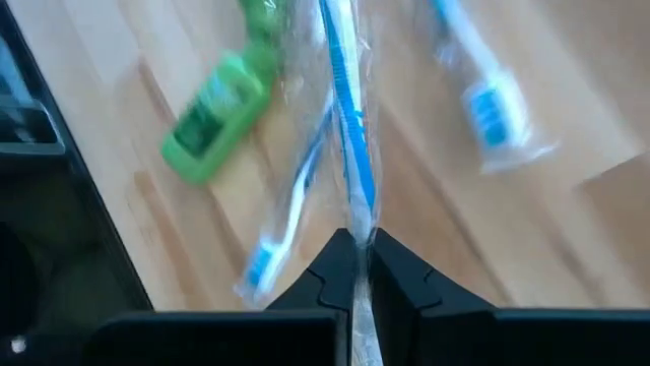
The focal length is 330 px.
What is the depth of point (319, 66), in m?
0.193
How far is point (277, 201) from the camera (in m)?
0.206
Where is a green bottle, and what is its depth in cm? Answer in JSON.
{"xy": [231, 101], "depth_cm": 19.0}
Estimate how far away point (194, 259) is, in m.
0.230
